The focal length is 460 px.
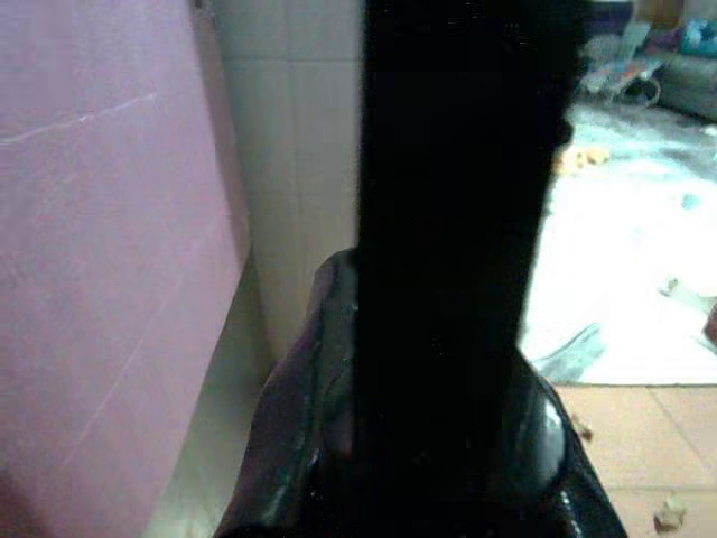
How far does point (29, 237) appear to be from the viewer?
0.797 ft

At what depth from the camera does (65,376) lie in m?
0.26

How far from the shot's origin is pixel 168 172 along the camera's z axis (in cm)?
42.9

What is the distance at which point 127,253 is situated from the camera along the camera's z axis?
1.120ft

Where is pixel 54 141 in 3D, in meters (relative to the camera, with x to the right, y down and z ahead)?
(-0.179, -0.071, 0.268)

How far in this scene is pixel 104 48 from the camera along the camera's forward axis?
1.083ft

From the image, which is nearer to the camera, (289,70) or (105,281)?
(105,281)

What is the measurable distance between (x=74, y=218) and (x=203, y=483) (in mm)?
380

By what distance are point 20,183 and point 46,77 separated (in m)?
0.07

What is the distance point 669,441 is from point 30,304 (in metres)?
1.14

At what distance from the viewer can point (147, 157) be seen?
0.39 m

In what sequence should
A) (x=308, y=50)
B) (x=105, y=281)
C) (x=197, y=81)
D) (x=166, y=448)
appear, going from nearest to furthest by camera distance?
(x=105, y=281), (x=166, y=448), (x=197, y=81), (x=308, y=50)

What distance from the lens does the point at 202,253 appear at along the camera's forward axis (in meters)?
0.51

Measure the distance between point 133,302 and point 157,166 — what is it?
0.13 m

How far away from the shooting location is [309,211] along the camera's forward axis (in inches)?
33.96

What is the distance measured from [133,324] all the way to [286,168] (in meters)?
0.53

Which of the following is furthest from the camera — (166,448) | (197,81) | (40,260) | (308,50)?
(308,50)

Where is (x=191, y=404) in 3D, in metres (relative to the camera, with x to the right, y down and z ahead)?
(-0.166, 0.136, 0.447)

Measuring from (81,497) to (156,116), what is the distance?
0.999 feet

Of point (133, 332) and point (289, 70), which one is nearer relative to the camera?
point (133, 332)

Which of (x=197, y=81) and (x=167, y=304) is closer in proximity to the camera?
(x=167, y=304)

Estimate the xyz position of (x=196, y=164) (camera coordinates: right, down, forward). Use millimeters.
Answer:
(-183, -111, 510)

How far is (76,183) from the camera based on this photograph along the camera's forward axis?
0.29 metres
